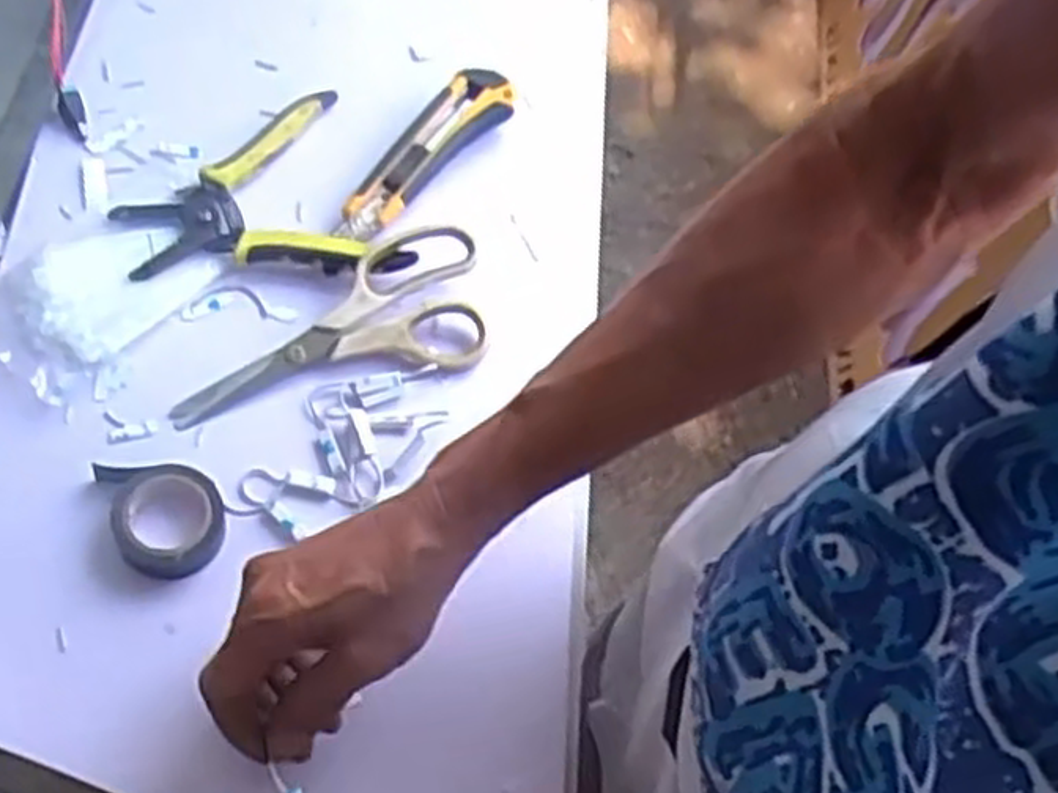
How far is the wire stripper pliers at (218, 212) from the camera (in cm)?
64.9
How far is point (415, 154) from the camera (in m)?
0.66
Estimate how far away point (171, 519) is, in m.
0.55
